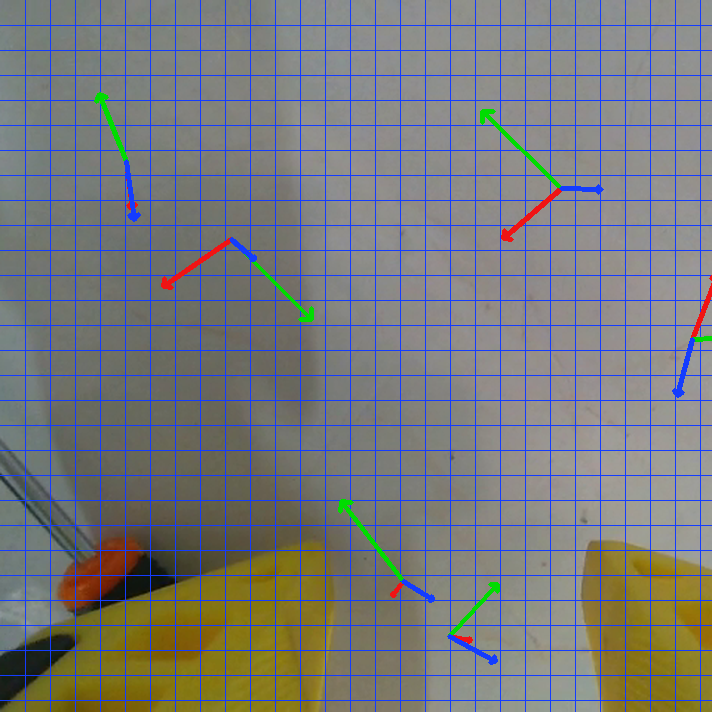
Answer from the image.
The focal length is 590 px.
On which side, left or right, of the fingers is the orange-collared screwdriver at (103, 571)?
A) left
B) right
A)
